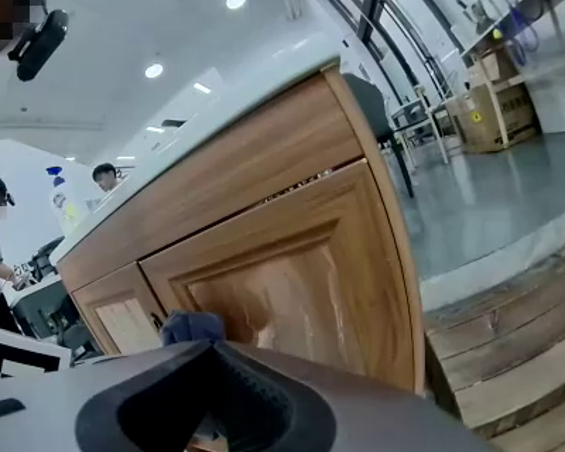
the spot at <108, 60> or the wooden cabinet near <235, 189> nearer to camera The wooden cabinet near <235, 189>.
depth from camera for the spot at <328, 219> About 17.9 centimeters.
Find the distance between the spot at <157, 225> and the camera. About 21.0 centimeters.
